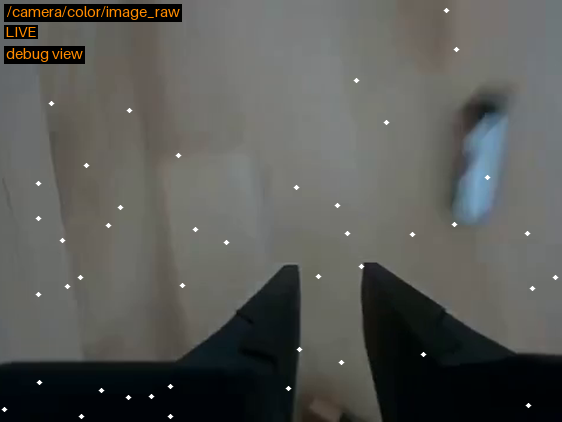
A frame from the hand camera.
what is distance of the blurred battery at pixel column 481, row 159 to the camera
14.9 centimetres
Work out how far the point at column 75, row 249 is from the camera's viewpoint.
18.0 centimetres
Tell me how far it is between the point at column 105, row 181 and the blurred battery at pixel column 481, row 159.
16.4 centimetres
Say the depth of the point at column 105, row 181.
17.9 centimetres
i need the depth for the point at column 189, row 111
17.5 centimetres
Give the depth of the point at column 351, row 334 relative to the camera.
16.5 centimetres
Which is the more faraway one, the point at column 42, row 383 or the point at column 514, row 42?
the point at column 514, row 42
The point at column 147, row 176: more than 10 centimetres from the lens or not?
yes
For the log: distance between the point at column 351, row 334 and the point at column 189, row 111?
12.3 centimetres
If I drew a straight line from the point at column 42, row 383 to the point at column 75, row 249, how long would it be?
16.2 centimetres
